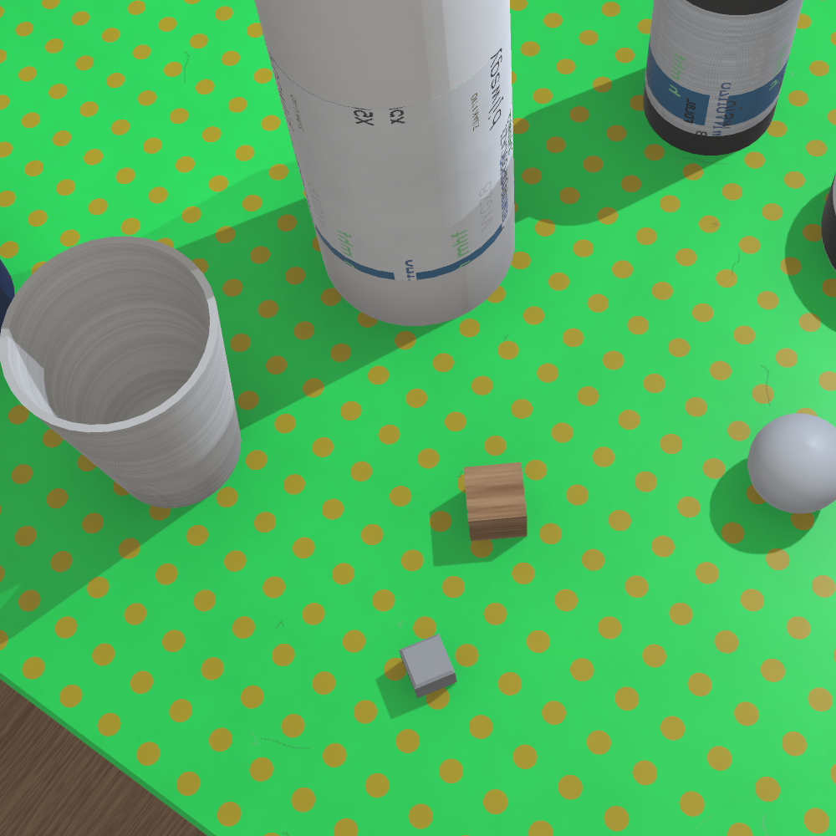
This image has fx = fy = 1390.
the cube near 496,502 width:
2.3 centimeters
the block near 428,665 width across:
1.7 centimeters
